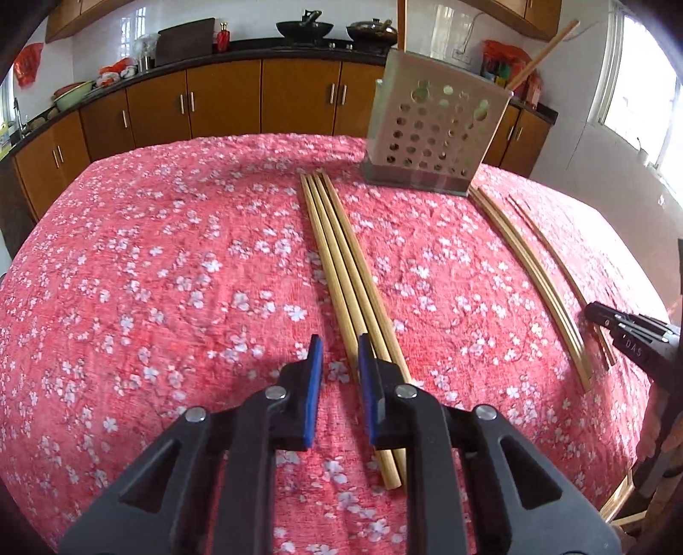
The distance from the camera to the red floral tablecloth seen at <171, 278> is 15.5 cm.
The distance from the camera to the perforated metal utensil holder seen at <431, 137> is 22.4 cm.
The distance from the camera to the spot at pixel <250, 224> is 19.9 cm.
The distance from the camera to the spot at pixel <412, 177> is 26.2 cm.
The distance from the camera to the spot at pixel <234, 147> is 29.8 cm.
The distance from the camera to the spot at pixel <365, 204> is 23.8 cm.
